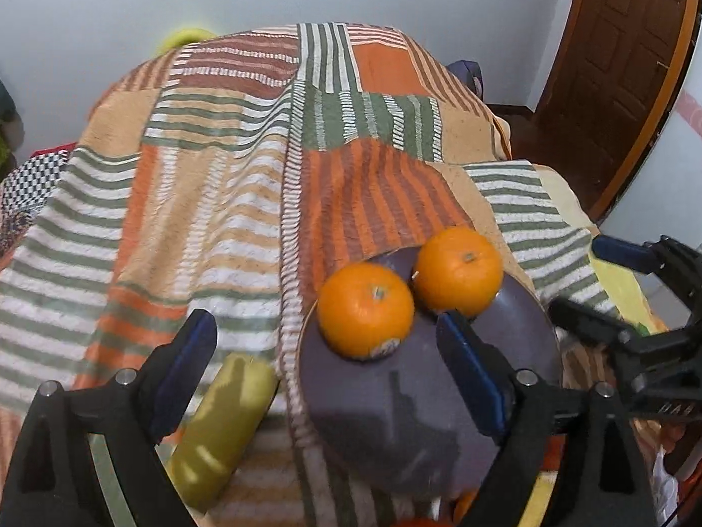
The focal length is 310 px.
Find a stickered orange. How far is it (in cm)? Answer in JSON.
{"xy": [366, 314], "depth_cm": 17.6}
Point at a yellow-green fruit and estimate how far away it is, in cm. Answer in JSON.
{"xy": [221, 428], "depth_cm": 13.9}
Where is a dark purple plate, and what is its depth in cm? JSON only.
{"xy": [427, 413], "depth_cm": 17.0}
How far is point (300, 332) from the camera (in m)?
0.202
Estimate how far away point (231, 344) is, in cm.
19.6
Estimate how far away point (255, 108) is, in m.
0.382
